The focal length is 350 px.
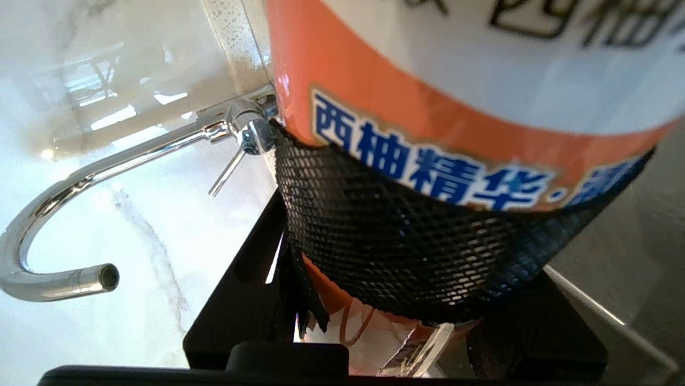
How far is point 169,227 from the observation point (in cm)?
56.2

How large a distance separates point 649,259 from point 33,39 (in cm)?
67.7

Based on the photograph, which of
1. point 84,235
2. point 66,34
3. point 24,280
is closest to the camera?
point 24,280

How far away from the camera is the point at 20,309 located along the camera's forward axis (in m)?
0.508

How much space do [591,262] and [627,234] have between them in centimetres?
6.4

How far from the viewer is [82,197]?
1.565ft

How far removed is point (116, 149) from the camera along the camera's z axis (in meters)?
0.461

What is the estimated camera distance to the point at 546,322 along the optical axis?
78 millimetres

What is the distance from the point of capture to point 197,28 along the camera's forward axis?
1.411 feet

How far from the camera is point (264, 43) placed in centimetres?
45.1

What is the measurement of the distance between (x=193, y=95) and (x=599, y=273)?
55.3 cm

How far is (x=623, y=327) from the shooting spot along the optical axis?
1.265 ft

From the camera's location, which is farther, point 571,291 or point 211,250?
point 211,250

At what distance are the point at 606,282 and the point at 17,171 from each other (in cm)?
71.6

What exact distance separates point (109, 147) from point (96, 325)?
0.331 meters

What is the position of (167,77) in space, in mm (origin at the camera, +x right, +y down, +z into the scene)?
(-227, -154, 445)

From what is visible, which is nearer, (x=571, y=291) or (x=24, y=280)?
(x=24, y=280)

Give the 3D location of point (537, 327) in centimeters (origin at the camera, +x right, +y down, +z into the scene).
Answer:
(4.3, 2.9, 7.6)

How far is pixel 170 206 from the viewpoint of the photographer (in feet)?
1.790

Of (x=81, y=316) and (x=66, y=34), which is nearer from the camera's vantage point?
(x=66, y=34)

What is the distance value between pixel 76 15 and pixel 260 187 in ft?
1.067

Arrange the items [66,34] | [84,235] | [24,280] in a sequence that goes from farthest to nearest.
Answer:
[84,235], [66,34], [24,280]

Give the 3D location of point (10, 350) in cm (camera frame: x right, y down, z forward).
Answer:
(-51.0, 23.5, 52.6)
